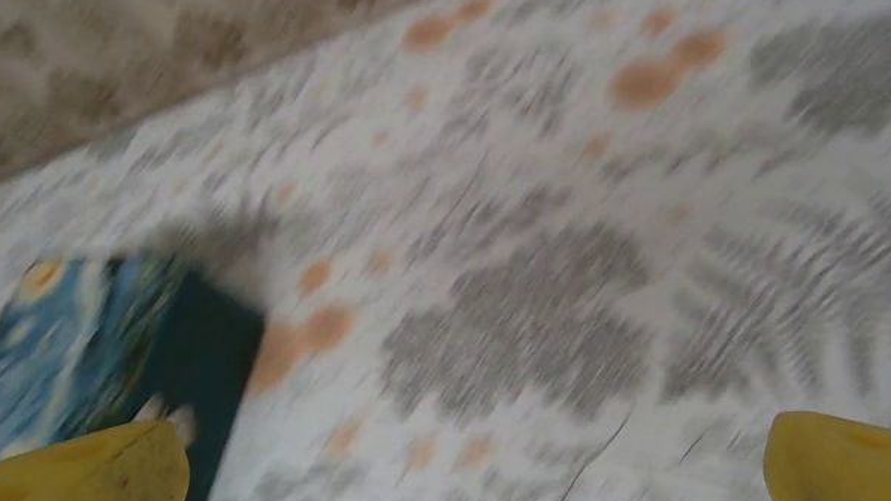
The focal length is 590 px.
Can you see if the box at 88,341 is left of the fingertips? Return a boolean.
True
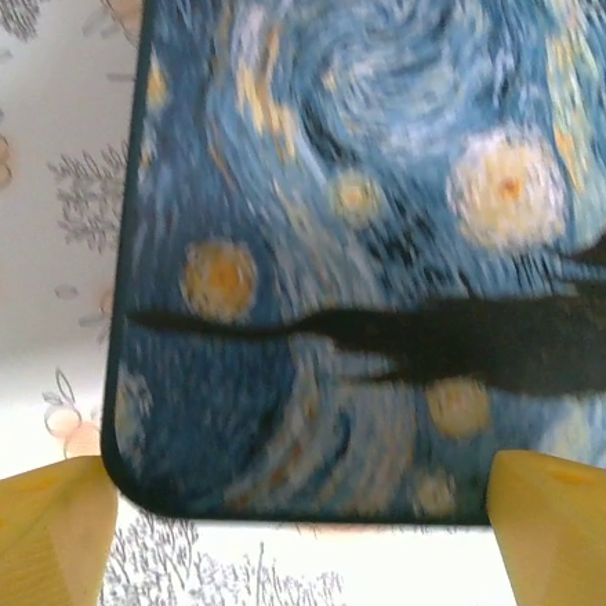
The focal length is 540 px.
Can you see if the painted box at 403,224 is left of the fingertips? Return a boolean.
False
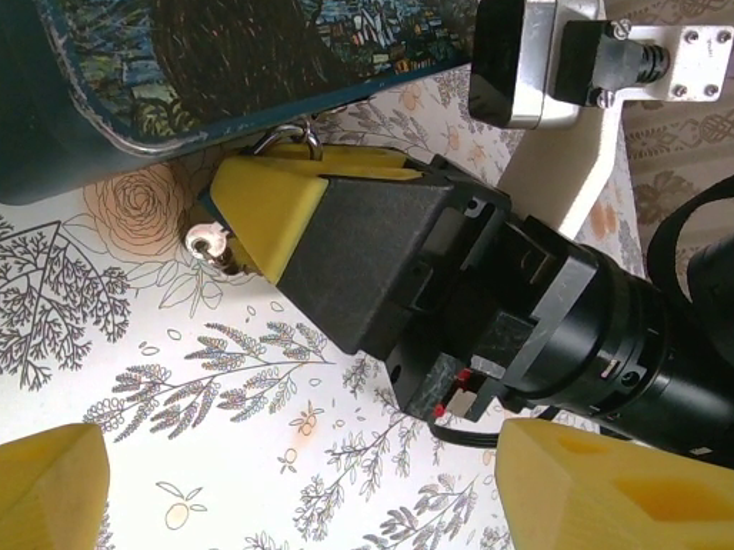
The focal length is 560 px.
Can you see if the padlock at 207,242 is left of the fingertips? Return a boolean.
True
